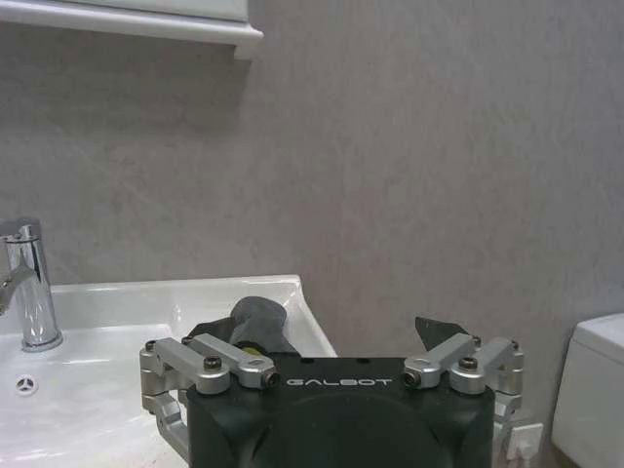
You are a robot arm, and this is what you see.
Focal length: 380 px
the point at (250, 254) range from camera	68.5 centimetres
depth of the point at (306, 229)	70.1 centimetres
measured distance the point at (116, 443) to the point at (262, 56)	61.9 centimetres
range to the point at (489, 193)	77.8 centimetres
spatial distance the point at (569, 199) to the point at (250, 254)	70.5 centimetres
Euclidean distance the point at (582, 122) to the point at (306, 229)	63.0 centimetres
the point at (116, 443) camera distance	52.5 centimetres
the point at (262, 56) distance from viewpoint	61.3 centimetres
